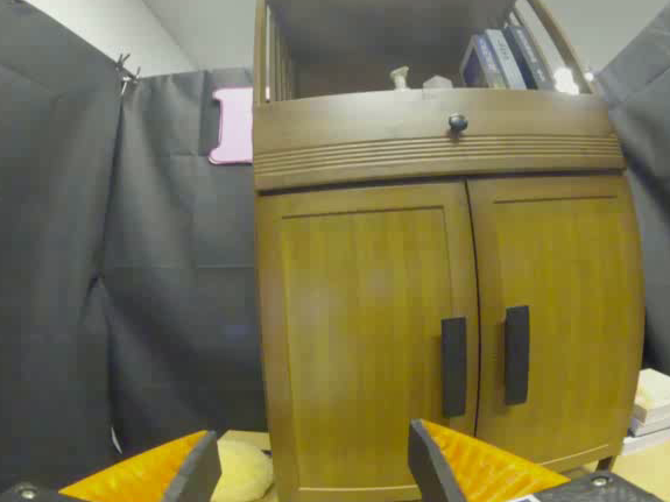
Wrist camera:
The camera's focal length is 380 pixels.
**Please determine how far apart the little round knob at (x=458, y=124) and the shoe cabinet at (x=437, y=288) are. Use millimeters. Just the number.**
260

**How far into the scene is the little round knob at (x=458, y=124), counting from the camera (millimeters)? Just the number.**
479

**For this image, determine the depth of the shoe cabinet at (x=437, y=288). Use millimeters. Just the number.**
472

**Give the depth of the point at (x=308, y=134) relative to the camera. Use millimeters. Just the number.**
518

**So how far away from us is the point at (x=460, y=104) in this picture (millimeters)? Just the number.**
507

**Compare the depth of the point at (x=104, y=294) and the point at (x=429, y=199). Which is farther?**
point at (x=104, y=294)

**How far back from the lens is the point at (x=585, y=324) (millimeters)? Just the number.**
442

